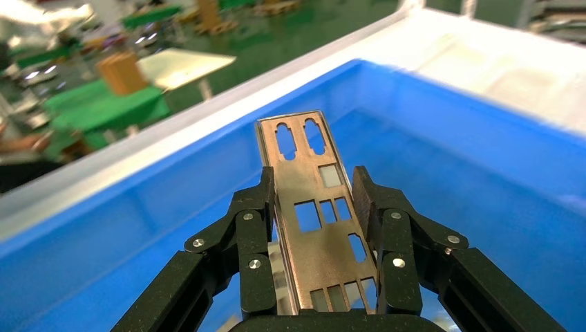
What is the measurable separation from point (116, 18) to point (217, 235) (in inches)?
157.29

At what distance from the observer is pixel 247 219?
116 millimetres

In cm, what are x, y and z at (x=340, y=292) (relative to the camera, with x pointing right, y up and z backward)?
(2.1, -5.4, -13.3)

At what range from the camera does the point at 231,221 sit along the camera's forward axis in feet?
0.387

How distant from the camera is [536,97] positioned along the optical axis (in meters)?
0.489

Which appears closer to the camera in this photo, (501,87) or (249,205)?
(249,205)

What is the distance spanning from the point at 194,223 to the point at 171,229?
2.3 cm

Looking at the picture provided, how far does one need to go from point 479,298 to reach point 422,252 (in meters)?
0.025

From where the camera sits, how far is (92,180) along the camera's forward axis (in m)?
0.423

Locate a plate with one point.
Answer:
[311,221]

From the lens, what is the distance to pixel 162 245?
0.293 meters

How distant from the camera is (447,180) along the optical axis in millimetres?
340

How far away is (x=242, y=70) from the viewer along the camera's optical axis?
3008 millimetres

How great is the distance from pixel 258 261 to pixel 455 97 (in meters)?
0.308

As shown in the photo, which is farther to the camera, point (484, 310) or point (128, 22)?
point (128, 22)

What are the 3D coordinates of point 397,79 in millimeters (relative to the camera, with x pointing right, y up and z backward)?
(122, 107, -355)

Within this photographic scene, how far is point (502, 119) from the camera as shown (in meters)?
0.300

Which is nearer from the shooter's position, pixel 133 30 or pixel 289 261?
pixel 289 261
